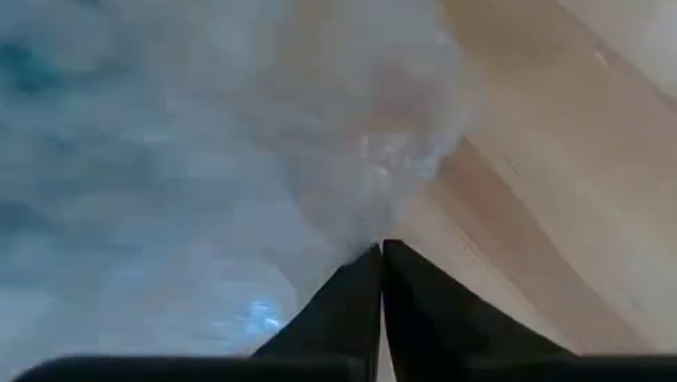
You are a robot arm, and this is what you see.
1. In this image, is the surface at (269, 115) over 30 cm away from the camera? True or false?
false
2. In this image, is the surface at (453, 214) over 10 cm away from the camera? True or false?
true
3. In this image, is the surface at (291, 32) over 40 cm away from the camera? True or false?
false
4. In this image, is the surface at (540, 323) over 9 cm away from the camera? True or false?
true
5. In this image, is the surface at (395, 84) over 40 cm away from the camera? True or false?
false
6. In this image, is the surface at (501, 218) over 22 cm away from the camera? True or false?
false
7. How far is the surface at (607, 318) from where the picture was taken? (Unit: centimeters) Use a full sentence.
Seen from the camera, the surface at (607, 318) lies at a depth of 13.2 cm.
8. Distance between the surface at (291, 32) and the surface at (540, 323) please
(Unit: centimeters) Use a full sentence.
As the crow flies, the surface at (291, 32) to the surface at (540, 323) is 13.2 cm.
